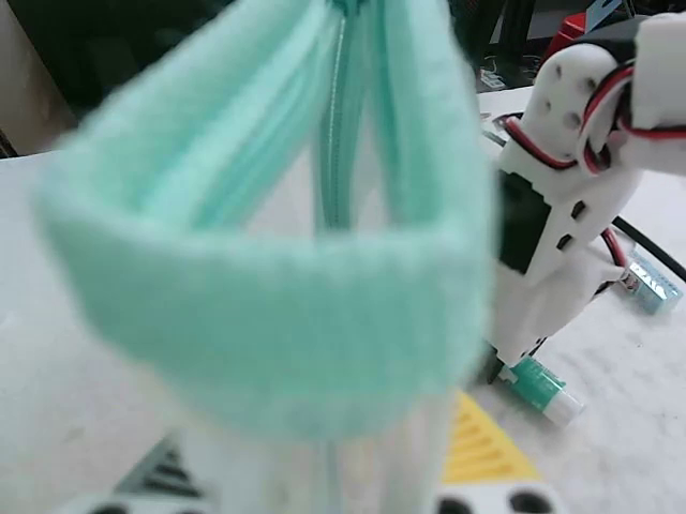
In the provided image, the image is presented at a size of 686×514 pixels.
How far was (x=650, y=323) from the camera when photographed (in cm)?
28.6

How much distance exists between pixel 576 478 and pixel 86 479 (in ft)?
0.750

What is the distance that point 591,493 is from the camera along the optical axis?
0.219 meters

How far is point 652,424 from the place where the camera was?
0.241 metres

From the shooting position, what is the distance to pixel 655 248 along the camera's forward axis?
0.318 meters

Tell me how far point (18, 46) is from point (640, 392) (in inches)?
56.05

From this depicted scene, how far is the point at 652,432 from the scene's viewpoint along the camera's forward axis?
0.239 metres

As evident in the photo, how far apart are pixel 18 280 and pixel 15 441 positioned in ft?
0.407

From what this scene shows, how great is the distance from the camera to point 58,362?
27.5 cm

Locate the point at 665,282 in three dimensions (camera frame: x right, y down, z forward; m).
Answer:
(0.200, 0.014, 0.302)

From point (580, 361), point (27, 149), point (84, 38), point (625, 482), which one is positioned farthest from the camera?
point (84, 38)

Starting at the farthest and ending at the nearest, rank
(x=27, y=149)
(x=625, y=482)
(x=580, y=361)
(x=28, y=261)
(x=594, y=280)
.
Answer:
(x=27, y=149), (x=28, y=261), (x=580, y=361), (x=625, y=482), (x=594, y=280)

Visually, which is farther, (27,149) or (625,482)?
(27,149)

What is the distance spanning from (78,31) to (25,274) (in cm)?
129.4

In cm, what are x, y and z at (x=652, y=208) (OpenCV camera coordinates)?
(23.0, -3.8, 36.2)

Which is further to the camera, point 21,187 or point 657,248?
point 21,187

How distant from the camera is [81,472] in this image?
0.756 ft

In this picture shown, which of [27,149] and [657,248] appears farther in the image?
[27,149]

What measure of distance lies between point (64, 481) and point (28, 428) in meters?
0.040

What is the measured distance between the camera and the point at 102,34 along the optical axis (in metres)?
1.366

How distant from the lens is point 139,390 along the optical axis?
0.860 ft

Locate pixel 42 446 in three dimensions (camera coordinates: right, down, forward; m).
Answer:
(-0.150, 0.093, 0.240)

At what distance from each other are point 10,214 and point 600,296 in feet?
1.398
